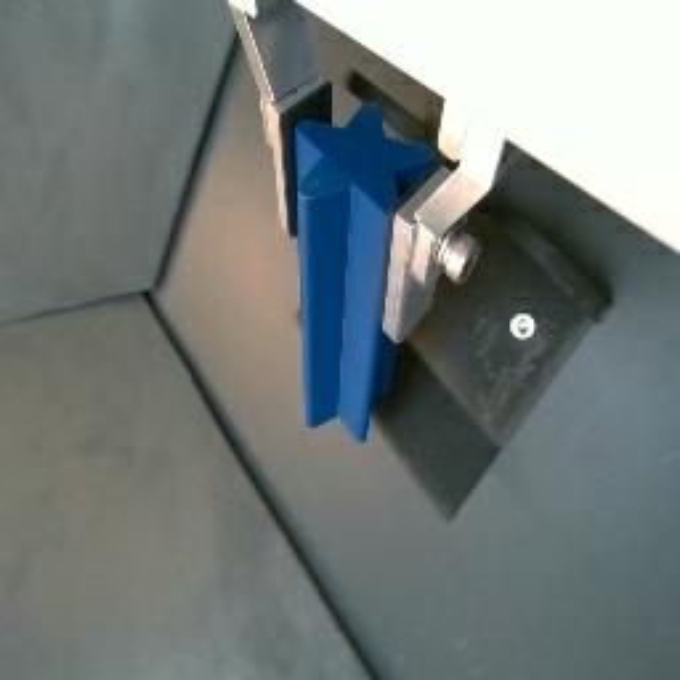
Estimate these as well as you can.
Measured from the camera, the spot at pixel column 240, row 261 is 32.0 cm away.
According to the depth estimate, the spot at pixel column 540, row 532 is 21.4 cm from the camera.
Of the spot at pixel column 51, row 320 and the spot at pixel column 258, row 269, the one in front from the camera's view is the spot at pixel column 258, row 269.
